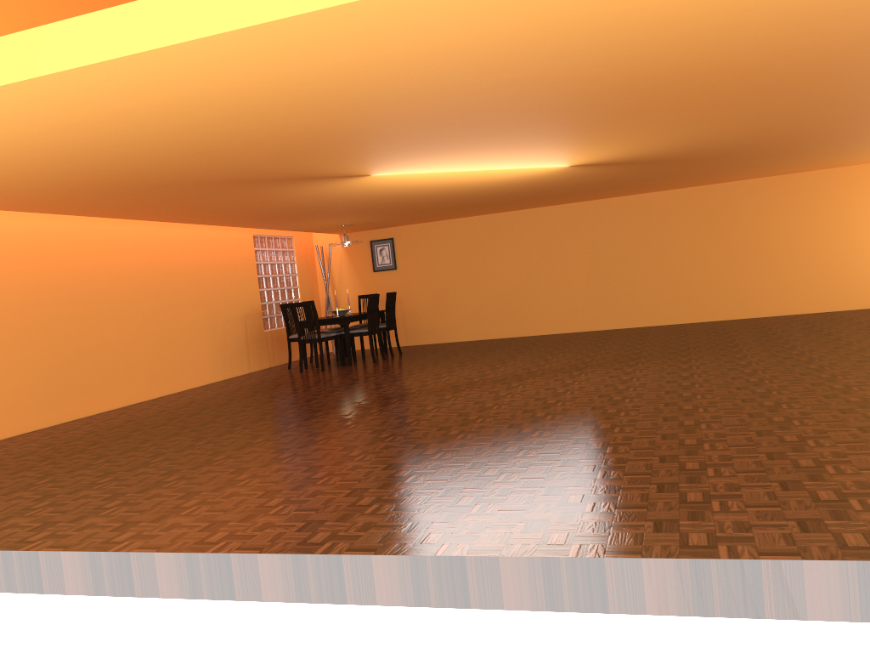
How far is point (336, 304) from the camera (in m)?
9.036
